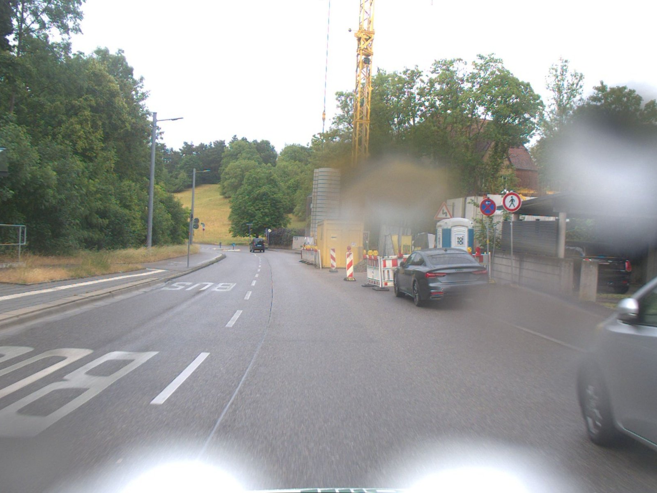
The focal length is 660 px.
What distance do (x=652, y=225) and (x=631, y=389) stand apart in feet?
69.4

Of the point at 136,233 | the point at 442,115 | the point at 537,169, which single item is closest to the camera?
the point at 136,233

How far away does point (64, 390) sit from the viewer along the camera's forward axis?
663 cm

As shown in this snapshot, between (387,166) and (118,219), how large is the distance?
2733 centimetres

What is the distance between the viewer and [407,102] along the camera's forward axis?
57.8 metres

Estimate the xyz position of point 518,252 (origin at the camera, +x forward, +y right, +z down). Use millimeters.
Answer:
(25520, 7280, 198)

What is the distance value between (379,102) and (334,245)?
1686 centimetres

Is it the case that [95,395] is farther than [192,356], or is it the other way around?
[192,356]

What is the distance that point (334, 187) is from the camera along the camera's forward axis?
4852cm

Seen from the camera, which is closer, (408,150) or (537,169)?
(408,150)

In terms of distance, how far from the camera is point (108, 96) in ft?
126

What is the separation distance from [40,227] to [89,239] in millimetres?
5271

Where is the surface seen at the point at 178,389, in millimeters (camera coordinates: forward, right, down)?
(6762, -1537, 1392)

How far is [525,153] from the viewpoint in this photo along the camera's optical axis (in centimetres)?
6933

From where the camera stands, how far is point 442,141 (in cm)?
5550

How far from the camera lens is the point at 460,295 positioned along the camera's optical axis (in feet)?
53.5

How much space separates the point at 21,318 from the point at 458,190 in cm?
4984

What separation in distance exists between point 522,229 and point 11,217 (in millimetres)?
19825

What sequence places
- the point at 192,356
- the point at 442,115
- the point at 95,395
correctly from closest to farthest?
the point at 95,395 → the point at 192,356 → the point at 442,115

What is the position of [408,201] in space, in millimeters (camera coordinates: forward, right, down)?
(55665, 6680, -3606)

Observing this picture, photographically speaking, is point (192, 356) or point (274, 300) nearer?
point (192, 356)

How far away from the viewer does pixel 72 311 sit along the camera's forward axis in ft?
43.7

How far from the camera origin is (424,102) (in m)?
61.0
